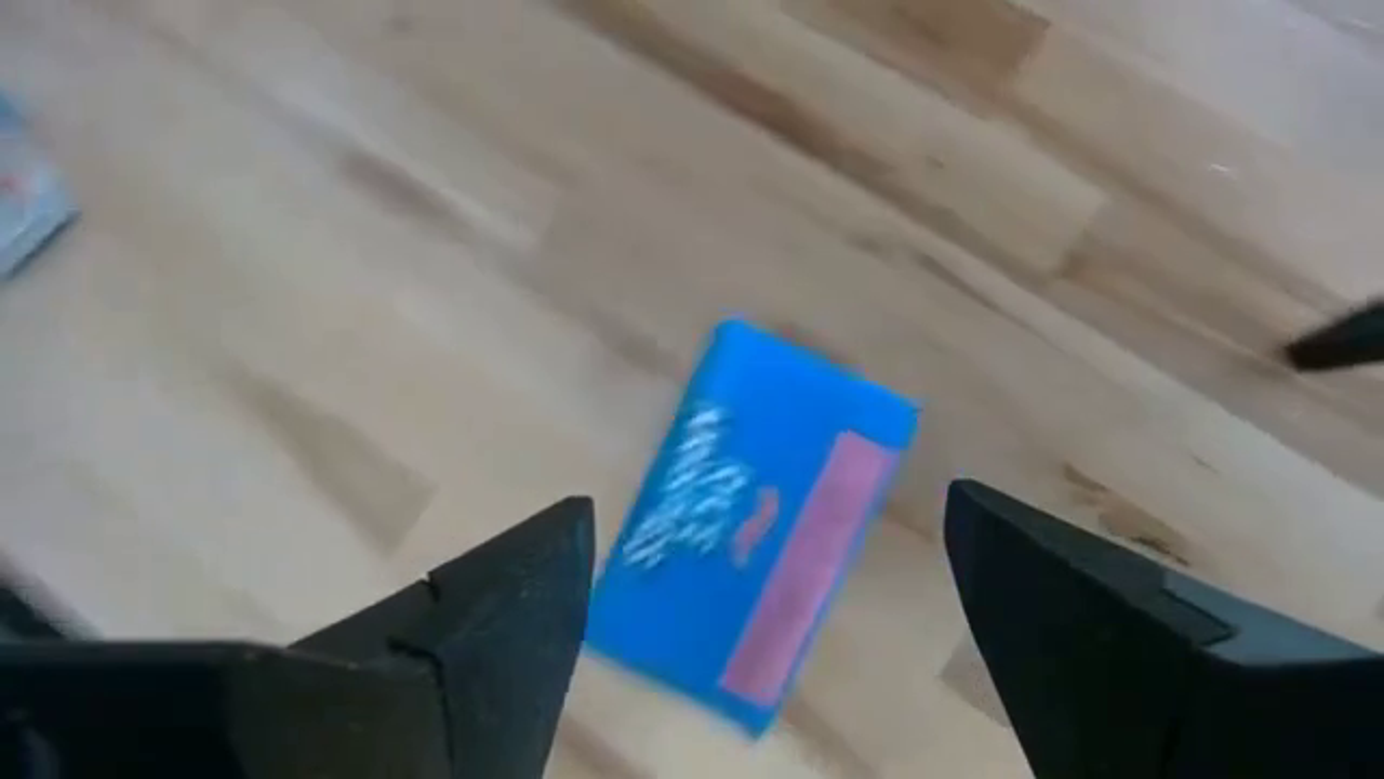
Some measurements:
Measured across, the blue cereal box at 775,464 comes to 0.04 m.
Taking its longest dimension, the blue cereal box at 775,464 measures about 0.07 m.
